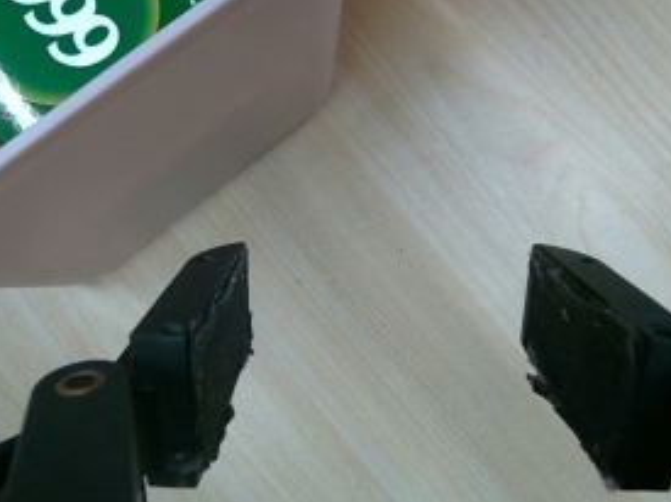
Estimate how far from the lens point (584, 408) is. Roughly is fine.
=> 0.08 meters
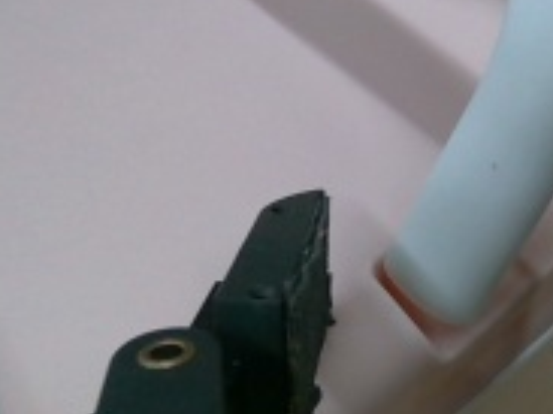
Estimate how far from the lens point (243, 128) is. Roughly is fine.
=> 0.16 meters
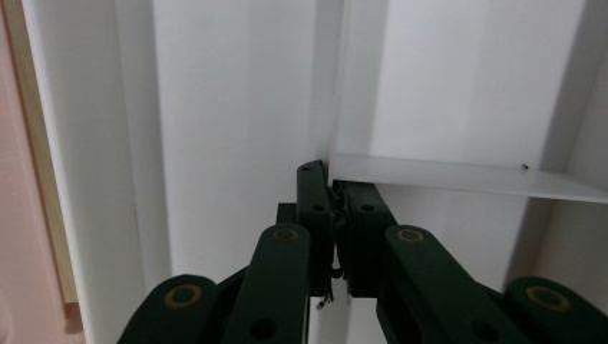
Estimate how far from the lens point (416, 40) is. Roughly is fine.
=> 0.13 meters
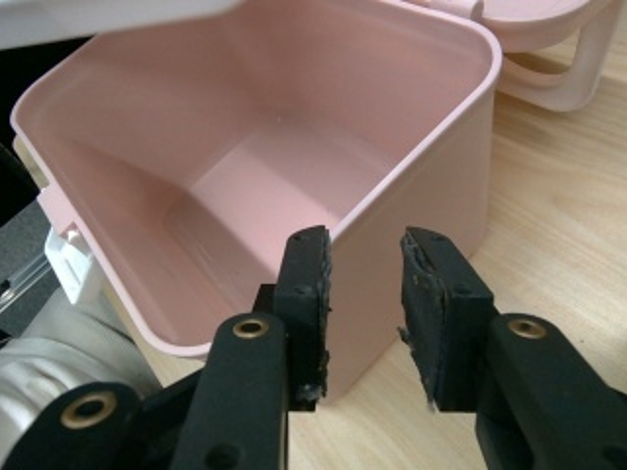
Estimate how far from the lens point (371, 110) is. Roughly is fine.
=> 0.26 meters
